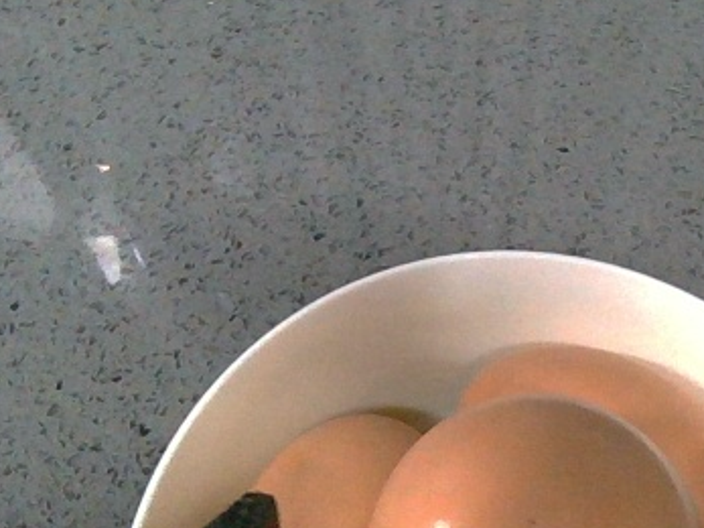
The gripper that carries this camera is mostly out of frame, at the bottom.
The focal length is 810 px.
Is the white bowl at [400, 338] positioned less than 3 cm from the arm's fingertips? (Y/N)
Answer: N
